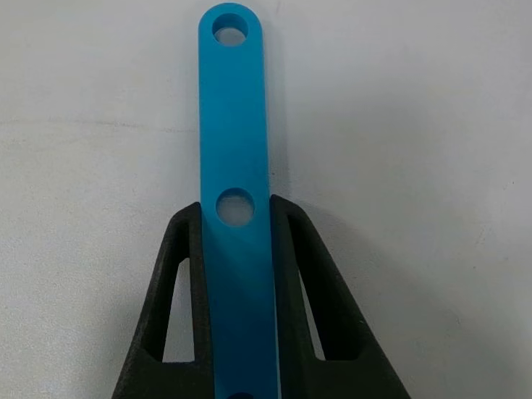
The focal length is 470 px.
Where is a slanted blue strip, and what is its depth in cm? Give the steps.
Pixel: (232, 92)
Opposite edges: (202, 225), (269, 222)
Apparent size = sqrt((269 - 202)^2 + (225 - 222)^2) = 67 px
Real size: about 1.7 cm
Distance from the camera = focal length * real size / apparent size = 470 * 1.7 / 67 = 11.9 cm
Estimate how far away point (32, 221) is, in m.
0.135
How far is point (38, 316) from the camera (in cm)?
12.9
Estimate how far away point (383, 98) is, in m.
0.131
